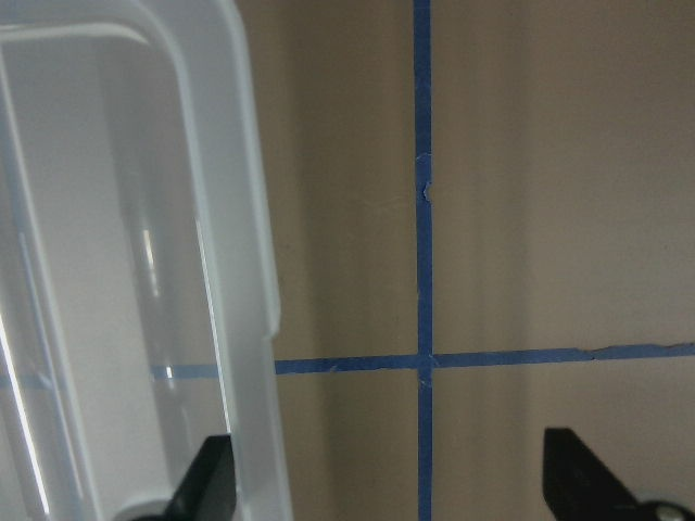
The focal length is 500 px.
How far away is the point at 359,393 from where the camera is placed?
348mm

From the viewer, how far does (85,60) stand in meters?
0.295

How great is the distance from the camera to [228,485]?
5.41 inches

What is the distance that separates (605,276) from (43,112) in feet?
1.210

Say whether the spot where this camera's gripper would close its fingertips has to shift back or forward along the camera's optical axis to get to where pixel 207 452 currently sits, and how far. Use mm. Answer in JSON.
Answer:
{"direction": "back", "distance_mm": 27}

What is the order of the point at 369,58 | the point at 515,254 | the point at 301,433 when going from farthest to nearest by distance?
the point at 301,433
the point at 515,254
the point at 369,58

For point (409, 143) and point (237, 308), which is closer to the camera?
point (409, 143)

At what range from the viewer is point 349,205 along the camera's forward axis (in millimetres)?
319

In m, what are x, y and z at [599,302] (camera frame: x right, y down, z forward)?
(0.165, 0.030, 0.337)

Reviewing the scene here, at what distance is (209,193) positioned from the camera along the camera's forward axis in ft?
1.032

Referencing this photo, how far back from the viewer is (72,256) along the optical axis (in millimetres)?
321

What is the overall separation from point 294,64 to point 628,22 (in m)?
0.200

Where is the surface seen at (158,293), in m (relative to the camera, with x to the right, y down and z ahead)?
(-0.128, 0.024, 0.328)

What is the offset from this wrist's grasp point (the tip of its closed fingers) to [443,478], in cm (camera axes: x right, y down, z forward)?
(5.4, 10.1, 20.5)

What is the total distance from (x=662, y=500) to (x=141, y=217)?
42.4 cm

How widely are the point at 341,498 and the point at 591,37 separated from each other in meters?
0.350

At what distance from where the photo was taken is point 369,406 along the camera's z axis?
35.0cm

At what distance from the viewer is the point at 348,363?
34.3 cm

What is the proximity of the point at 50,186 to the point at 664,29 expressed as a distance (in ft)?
1.264

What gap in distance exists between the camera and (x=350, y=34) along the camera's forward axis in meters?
0.296

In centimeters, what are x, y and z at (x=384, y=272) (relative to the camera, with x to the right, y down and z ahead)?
(2.0, 1.0, 32.9)

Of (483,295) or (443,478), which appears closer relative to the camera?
(483,295)

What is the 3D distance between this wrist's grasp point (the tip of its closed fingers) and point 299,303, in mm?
182

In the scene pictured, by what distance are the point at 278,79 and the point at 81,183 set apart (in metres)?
0.138

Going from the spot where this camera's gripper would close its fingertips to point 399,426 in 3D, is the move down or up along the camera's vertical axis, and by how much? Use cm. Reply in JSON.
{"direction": "down", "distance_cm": 5.9}

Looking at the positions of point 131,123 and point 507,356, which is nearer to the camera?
point 131,123

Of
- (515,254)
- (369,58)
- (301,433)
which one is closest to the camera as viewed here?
(369,58)
